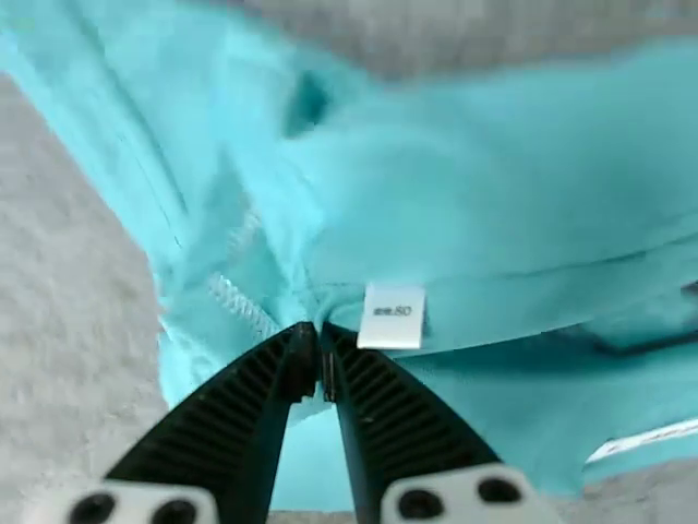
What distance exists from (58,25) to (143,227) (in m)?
0.06

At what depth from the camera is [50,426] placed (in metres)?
0.22

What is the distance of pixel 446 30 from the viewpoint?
13.3cm

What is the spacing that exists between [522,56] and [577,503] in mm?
206

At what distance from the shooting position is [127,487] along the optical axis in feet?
0.25

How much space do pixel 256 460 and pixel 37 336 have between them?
145mm

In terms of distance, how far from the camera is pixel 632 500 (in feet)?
0.76

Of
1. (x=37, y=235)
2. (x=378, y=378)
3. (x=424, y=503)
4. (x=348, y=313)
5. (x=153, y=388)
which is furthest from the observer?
(x=153, y=388)

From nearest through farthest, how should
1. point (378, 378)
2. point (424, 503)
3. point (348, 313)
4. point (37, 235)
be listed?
point (424, 503)
point (378, 378)
point (348, 313)
point (37, 235)

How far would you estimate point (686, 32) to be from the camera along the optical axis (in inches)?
5.16

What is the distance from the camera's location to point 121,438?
0.727ft

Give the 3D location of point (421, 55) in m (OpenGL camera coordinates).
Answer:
(0.023, 0.055, -0.136)

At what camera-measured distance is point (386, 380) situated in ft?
0.34

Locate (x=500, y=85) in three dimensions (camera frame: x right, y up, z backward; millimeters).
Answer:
(40, 42, -122)

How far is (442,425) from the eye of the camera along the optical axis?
3.59 inches

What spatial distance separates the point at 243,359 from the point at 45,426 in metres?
0.16

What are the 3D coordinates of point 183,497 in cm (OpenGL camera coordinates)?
(-2.2, -3.5, -7.2)

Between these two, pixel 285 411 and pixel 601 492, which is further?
pixel 601 492

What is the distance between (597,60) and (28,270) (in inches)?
7.56

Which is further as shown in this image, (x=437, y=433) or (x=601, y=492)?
(x=601, y=492)

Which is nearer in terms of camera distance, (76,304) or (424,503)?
(424,503)

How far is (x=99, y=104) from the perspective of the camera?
0.14 meters
